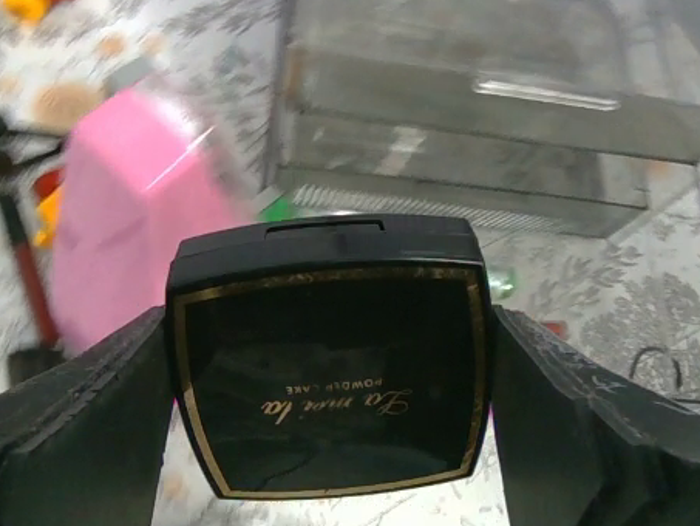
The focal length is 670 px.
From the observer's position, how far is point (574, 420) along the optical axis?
3.50 inches

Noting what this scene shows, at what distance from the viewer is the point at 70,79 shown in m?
0.45

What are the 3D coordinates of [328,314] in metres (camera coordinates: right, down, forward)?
(-0.004, 0.010, 0.128)

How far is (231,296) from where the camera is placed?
125 mm

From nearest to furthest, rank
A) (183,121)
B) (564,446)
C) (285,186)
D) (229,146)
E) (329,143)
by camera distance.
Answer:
(564,446) → (183,121) → (329,143) → (285,186) → (229,146)

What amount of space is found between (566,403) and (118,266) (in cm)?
20.4

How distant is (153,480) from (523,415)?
63 mm

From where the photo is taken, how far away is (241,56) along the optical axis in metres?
0.48

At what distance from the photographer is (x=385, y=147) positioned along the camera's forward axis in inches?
14.48

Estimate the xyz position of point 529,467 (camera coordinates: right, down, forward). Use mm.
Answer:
(30, 34, 112)

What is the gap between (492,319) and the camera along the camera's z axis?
132 millimetres

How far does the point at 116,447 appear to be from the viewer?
94 mm

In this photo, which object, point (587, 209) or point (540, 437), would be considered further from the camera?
point (587, 209)

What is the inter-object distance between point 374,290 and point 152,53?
398mm

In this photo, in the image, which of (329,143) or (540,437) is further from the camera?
(329,143)

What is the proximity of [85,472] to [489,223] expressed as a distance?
402 millimetres

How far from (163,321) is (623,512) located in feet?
0.29

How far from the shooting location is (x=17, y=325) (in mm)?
382

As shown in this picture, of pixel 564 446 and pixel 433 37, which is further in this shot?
pixel 433 37

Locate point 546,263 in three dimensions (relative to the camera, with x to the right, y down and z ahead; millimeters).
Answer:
(136, 0, 459)

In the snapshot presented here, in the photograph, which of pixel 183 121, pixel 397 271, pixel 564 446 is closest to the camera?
pixel 564 446

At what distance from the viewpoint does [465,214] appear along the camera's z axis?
1.455ft

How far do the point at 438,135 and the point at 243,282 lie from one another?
0.25 m
